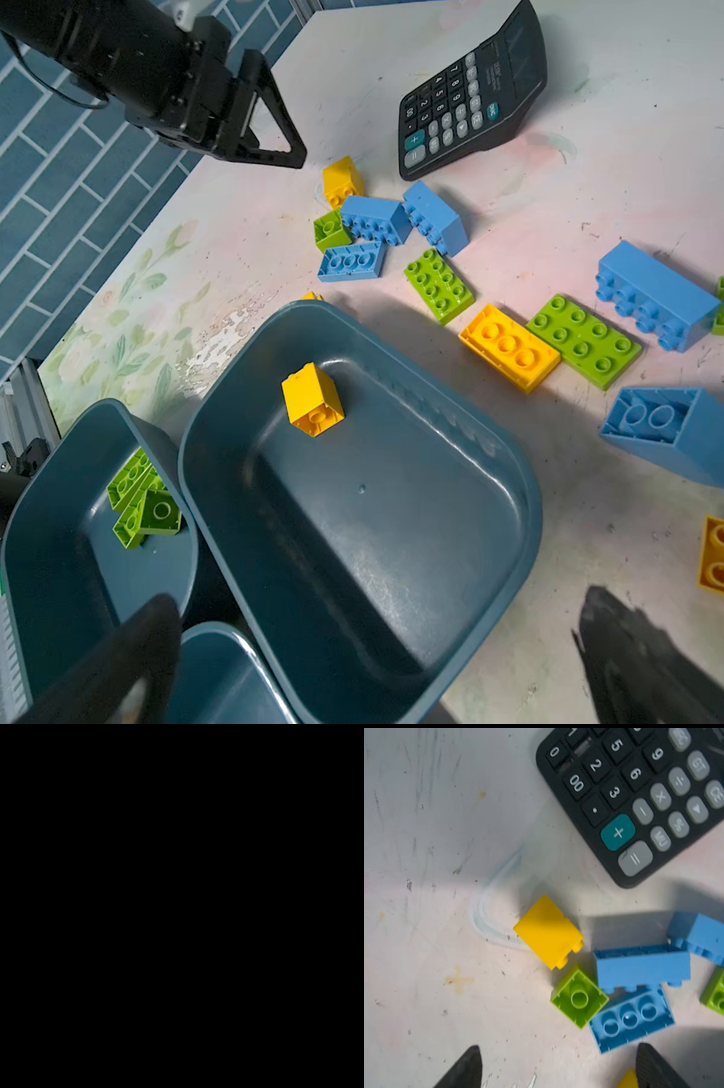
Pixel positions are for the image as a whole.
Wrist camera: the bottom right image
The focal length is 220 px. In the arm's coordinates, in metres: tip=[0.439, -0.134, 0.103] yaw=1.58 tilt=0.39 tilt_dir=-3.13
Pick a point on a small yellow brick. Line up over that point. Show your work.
Small yellow brick: at (547, 931)
Going straight down, the gripper lands at: (556, 986)
Error right in the picture ~ -0.007 m
Error up in the picture ~ 0.041 m
Picture right, in the arm's axes = (cos(yaw), sin(yaw)) = (cos(1.58), sin(1.58)) = (-0.009, 1.000)
Picture up, in the arm's axes = (-sin(yaw), cos(yaw)) = (-1.000, -0.009)
Move = error right * picture right + error up * picture up = -0.007 * (-0.009, 1.000) + 0.041 * (-1.000, -0.009) = (-0.041, -0.007) m
Target = tip + move = (0.439, -0.134) + (-0.041, -0.007) = (0.398, -0.141) m
Distance to move = sqrt((-0.041)**2 + (-0.007)**2) = 0.042 m
Lined up before the move (within 0.02 m)? 0.042 >= 0.02, so no
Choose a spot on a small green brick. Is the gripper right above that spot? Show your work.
Small green brick: at (579, 997)
Going straight down, the gripper lands at: (556, 986)
Error right in the picture ~ 0.017 m
Error up in the picture ~ -0.008 m
Picture right, in the arm's axes = (cos(yaw), sin(yaw)) = (cos(1.58), sin(1.58)) = (-0.009, 1.000)
Picture up, in the arm's axes = (-sin(yaw), cos(yaw)) = (-1.000, -0.009)
Move = error right * picture right + error up * picture up = 0.017 * (-0.009, 1.000) + (-0.008) * (-1.000, -0.009) = (0.008, 0.017) m
Target = tip + move = (0.439, -0.134) + (0.008, 0.017) = (0.447, -0.117) m
Distance to move = sqrt(0.008**2 + 0.017**2) = 0.019 m
Lined up (within 0.02 m)? 0.019 < 0.02, so yes
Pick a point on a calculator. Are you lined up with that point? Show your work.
Calculator: at (679, 776)
Going straight down, the gripper lands at: (556, 986)
Error right in the picture ~ 0.079 m
Error up in the picture ~ 0.135 m
Picture right, in the arm's axes = (cos(yaw), sin(yaw)) = (cos(1.58), sin(1.58)) = (-0.009, 1.000)
Picture up, in the arm's axes = (-sin(yaw), cos(yaw)) = (-1.000, -0.009)
Move = error right * picture right + error up * picture up = 0.079 * (-0.009, 1.000) + 0.135 * (-1.000, -0.009) = (-0.136, 0.078) m
Target = tip + move = (0.439, -0.134) + (-0.136, 0.078) = (0.303, -0.056) m
Distance to move = sqrt((-0.136)**2 + 0.078**2) = 0.157 m
Lined up (within 0.02 m)? 0.157 >= 0.02, so no
